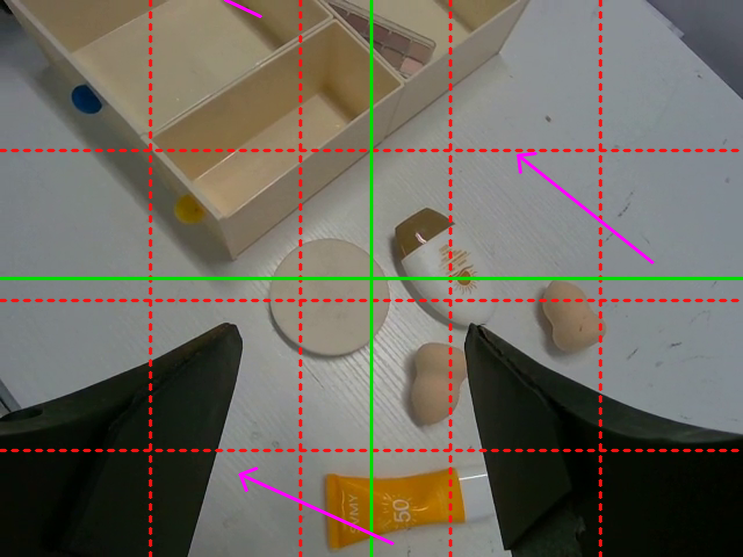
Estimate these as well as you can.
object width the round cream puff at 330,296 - 8.7 cm.
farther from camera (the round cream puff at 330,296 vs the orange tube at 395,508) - The round cream puff.
